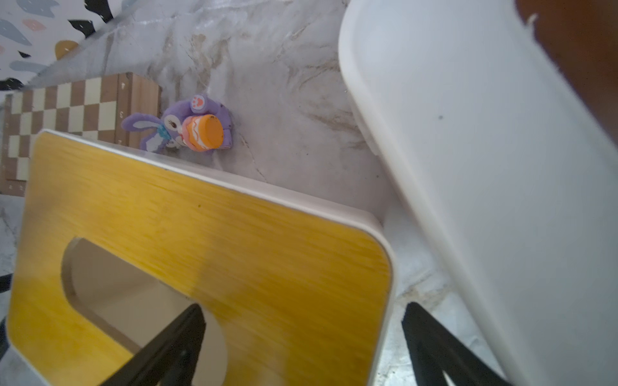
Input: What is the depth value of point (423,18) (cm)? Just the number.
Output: 6.8
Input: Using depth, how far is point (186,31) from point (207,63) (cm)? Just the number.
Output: 4.7
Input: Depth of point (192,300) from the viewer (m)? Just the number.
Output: 0.086
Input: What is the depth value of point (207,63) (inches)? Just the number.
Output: 8.2
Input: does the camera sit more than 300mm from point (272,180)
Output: no
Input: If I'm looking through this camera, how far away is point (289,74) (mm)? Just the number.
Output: 179
